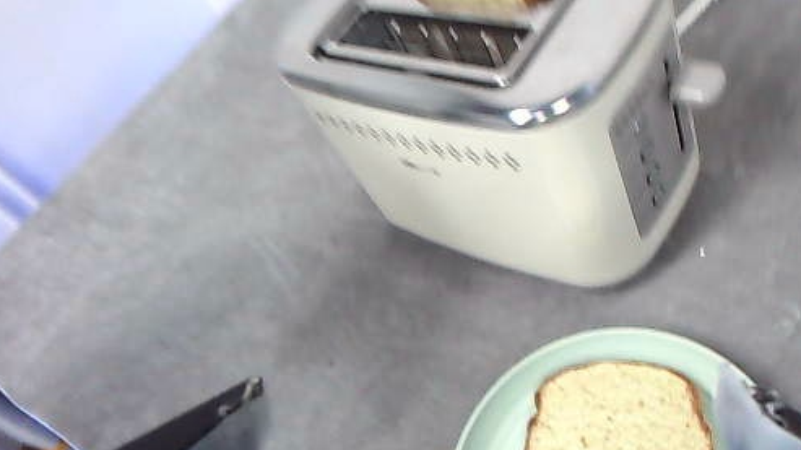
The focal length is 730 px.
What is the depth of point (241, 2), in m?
0.975
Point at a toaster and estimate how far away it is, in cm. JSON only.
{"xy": [527, 140], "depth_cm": 39.7}
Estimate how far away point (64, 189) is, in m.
0.843
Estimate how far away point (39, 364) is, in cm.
67.4
